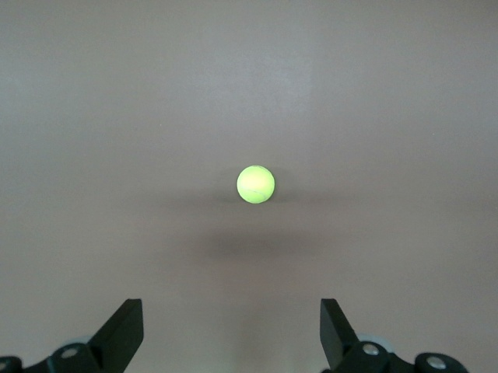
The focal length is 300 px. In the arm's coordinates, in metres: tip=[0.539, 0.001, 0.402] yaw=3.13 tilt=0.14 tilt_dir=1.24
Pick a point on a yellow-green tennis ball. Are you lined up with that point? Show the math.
Yellow-green tennis ball: at (254, 182)
Spot straight below the gripper: (254, 180)
Gap right in the picture: about 0.001 m
Gap up in the picture: about -0.003 m
Picture right, in the arm's axes = (cos(yaw), sin(yaw)) = (cos(3.13), sin(3.13)) = (-1.000, 0.012)
Picture up, in the arm's axes = (-sin(yaw), cos(yaw)) = (-0.012, -1.000)
Move = gap right * picture right + gap up * picture up = 0.001 * (-1.000, 0.012) + (-0.003) * (-0.012, -1.000) = (-0.001, 0.003) m
Goal = tip + move = (0.539, 0.001) + (-0.001, 0.003) = (0.538, 0.004) m
Length of the move = sqrt((-0.001)^2 + 0.003^2) = 0.003 m
Lined up (within 0.02 m)? 0.003 < 0.02, so yes
